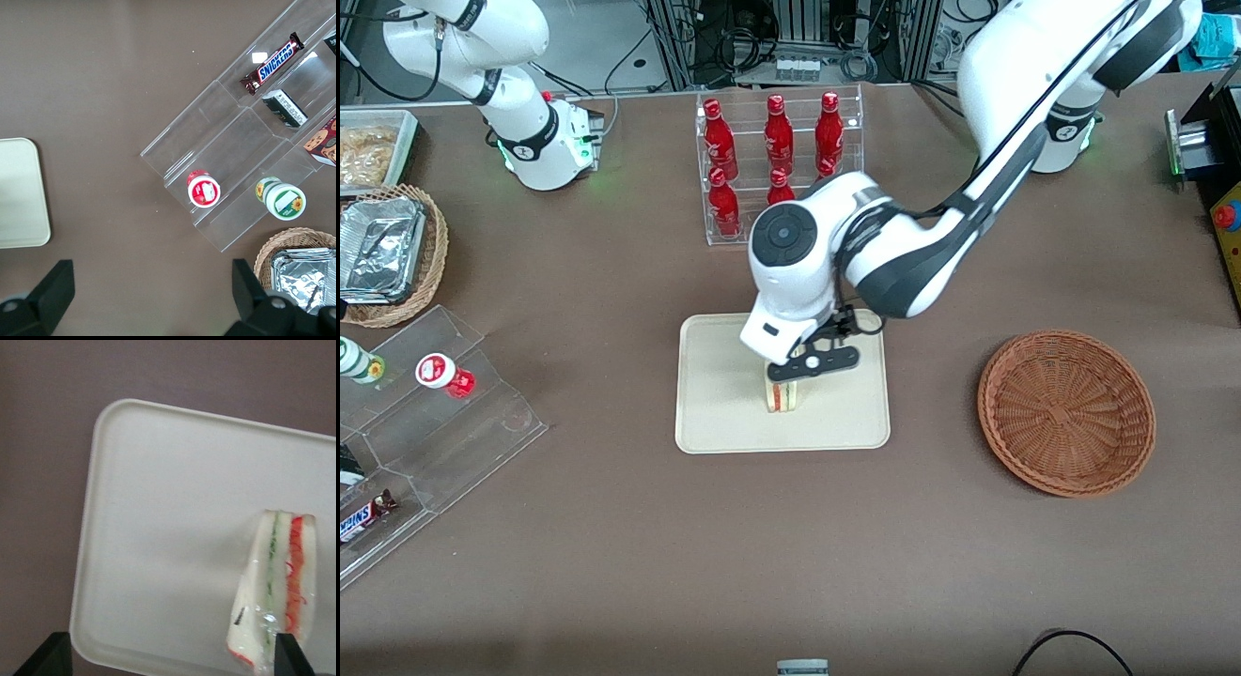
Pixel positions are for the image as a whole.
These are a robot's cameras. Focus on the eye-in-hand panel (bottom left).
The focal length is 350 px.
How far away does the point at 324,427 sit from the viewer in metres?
0.300

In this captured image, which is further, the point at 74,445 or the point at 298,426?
the point at 74,445

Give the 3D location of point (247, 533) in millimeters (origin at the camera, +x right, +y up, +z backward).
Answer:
(76, -24, -323)

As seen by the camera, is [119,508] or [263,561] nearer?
[263,561]

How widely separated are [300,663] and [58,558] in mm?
293

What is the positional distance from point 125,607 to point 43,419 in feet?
0.655

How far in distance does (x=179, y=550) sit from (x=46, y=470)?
0.496 ft

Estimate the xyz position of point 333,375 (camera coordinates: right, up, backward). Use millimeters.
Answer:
(144, 115, -294)

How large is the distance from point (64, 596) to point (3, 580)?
0.220 ft

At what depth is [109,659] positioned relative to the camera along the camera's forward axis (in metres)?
0.363

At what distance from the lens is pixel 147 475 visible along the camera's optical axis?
33.3 centimetres

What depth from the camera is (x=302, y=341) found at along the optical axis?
0.295 m

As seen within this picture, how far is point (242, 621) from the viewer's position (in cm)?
27.7

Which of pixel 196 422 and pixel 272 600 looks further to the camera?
pixel 196 422

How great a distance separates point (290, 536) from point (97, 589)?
198 millimetres

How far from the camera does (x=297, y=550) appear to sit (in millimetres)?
289

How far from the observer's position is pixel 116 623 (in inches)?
14.08

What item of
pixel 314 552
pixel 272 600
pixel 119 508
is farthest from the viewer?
pixel 119 508

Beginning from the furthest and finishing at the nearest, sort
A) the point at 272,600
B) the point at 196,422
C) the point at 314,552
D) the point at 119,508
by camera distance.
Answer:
the point at 119,508 → the point at 196,422 → the point at 314,552 → the point at 272,600

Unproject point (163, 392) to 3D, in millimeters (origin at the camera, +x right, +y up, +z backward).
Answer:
(-3, 104, -323)

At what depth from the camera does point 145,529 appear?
1.115 feet

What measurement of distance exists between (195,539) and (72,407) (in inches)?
6.70

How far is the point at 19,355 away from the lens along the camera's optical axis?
13.50 inches
